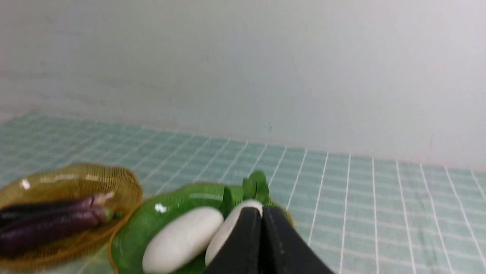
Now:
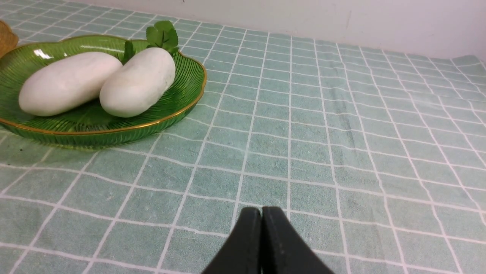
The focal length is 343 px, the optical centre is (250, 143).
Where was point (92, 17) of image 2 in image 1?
[194, 149]
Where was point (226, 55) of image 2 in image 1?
[310, 188]
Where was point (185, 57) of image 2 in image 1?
[274, 204]
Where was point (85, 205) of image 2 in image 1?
out of view
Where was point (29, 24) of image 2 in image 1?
[147, 162]
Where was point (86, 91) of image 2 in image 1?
[194, 249]
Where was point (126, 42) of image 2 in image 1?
[224, 188]
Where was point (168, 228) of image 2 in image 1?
out of view
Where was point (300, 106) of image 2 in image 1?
[387, 255]
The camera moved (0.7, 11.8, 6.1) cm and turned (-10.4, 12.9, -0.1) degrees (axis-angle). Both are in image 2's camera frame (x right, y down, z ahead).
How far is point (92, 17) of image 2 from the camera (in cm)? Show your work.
Same point in image 1: (194, 149)
Lens distortion: small
Corrected for the turn = (194, 149) rotated by (10.4, -12.9, 0.1) degrees = (109, 84)
Shift in y = 84 − 17 = 67 px
Pixels from centre = 84 − 143 = -59 px
Depth = (focal length × move down − pixels from centre × move ahead) / shift = (343 × 11.8 − (-59) × 6.1) / 67 = (4047.4 − (-359.9)) / 67 = 4407.3 / 67 = 65.8 cm
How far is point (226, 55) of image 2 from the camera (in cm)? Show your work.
Same point in image 1: (310, 188)
Lens distortion: small
Corrected for the turn = (310, 188) rotated by (10.4, -12.9, 0.1) degrees = (232, 125)
Shift in y = 125 − 55 = 70 px
Pixels from centre = 125 − 143 = -18 px
Depth = (focal length × move down − pixels from centre × move ahead) / shift = (343 × 11.8 − (-18) × 6.1) / 70 = (4047.4 − (-109.8)) / 70 = 4157.2 / 70 = 59.4 cm
